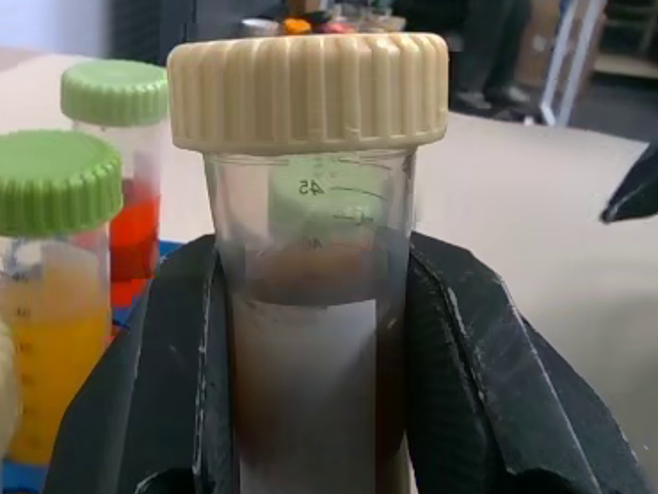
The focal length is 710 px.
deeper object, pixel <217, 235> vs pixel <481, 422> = Pixel <217, 235>.
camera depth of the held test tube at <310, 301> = 79 millimetres.
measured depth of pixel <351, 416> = 83 millimetres.
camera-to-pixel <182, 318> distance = 72 millimetres.
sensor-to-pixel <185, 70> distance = 75 millimetres.
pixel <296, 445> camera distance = 84 millimetres.
